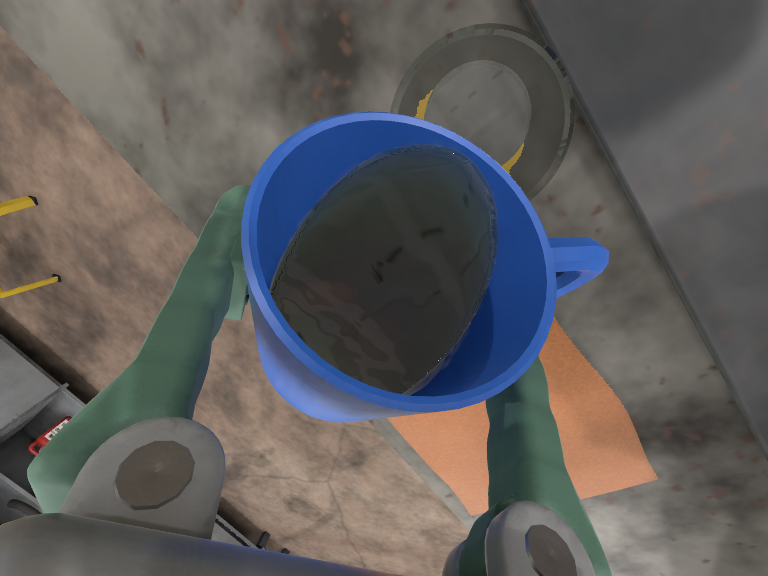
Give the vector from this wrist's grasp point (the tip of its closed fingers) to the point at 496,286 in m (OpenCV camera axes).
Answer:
(0.039, 0.007, -0.019)

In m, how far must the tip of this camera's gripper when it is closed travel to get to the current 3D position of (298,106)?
0.151

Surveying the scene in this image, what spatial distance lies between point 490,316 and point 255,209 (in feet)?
0.259

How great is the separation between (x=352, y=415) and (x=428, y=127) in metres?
0.086

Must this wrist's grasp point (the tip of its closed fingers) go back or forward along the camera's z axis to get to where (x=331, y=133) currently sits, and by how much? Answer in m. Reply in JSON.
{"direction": "back", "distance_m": 0.042}

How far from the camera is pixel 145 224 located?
130.6 cm

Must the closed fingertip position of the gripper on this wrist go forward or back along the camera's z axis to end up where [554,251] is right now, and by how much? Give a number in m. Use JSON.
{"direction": "back", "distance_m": 0.024}

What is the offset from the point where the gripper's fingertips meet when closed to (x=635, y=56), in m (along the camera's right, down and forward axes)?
(0.121, -0.102, 0.032)

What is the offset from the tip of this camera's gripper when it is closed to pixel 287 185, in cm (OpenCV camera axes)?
(-2.4, -2.0, -3.9)

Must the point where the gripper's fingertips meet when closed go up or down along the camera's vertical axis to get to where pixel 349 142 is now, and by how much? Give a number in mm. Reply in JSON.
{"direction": "up", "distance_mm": 34}

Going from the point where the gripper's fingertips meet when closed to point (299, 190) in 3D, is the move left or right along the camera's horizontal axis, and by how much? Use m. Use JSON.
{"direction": "left", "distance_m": 0.023}

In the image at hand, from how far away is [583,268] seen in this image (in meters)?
0.119

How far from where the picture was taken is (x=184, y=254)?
133.0 centimetres

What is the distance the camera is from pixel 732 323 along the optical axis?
21.3cm

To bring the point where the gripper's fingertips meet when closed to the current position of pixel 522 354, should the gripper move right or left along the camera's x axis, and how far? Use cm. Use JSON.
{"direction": "right", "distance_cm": 3.4}

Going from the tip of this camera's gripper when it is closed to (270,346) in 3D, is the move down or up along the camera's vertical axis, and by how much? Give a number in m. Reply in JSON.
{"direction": "down", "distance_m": 0.022}

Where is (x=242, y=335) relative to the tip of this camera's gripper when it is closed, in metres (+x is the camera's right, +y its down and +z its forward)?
(-0.580, 0.203, 1.321)

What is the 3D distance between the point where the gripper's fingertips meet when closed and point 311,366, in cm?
7.2

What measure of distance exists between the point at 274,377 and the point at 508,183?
98 mm

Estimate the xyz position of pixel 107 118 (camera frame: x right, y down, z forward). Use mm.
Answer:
(-203, -125, 260)
